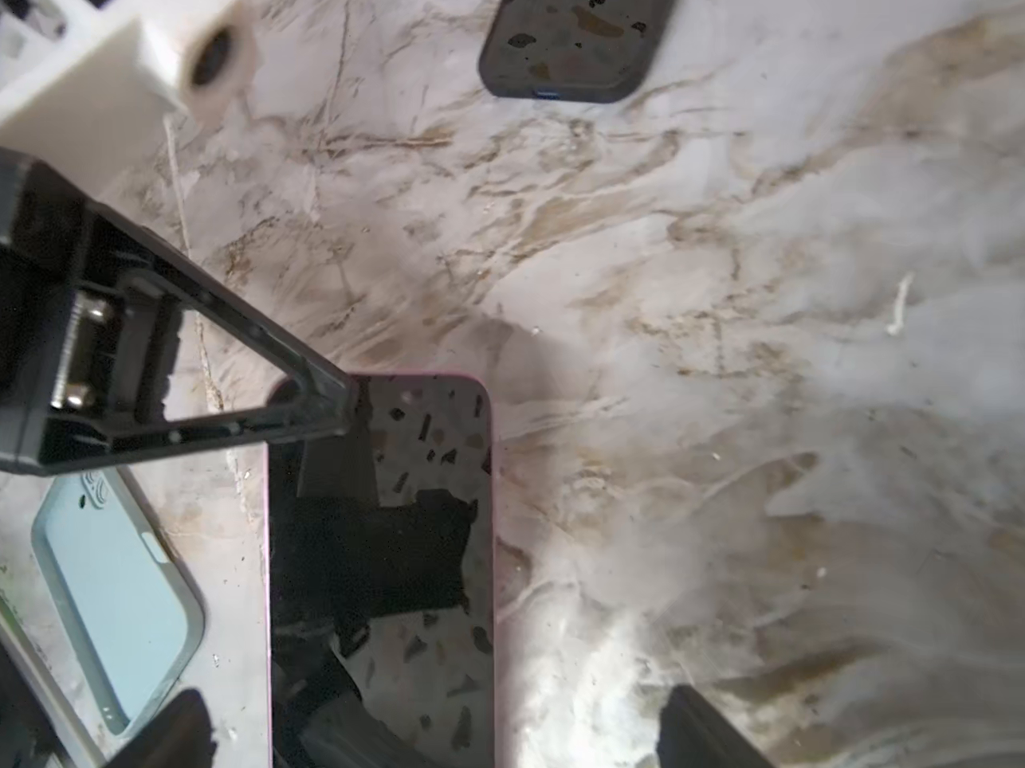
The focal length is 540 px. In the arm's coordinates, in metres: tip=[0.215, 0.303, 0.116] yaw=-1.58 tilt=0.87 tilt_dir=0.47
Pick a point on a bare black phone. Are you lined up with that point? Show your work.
Bare black phone: at (578, 27)
Spot straight below the gripper: (577, 648)
Offset right in the picture ~ 0.022 m
Offset up in the picture ~ 0.221 m
Picture right, in the arm's axes = (cos(yaw), sin(yaw)) = (cos(-1.58), sin(-1.58)) = (-0.009, -1.000)
Picture up, in the arm's axes = (-sin(yaw), cos(yaw)) = (1.000, -0.009)
Move = offset right * picture right + offset up * picture up = 0.022 * (-0.009, -1.000) + 0.221 * (1.000, -0.009) = (0.221, -0.024) m
New position = tip + move = (0.215, 0.303) + (0.221, -0.024) = (0.436, 0.279) m
Length of the move = sqrt(0.221**2 + (-0.024)**2) = 0.222 m
Lined up (within 0.02 m)? 0.222 >= 0.02, so no
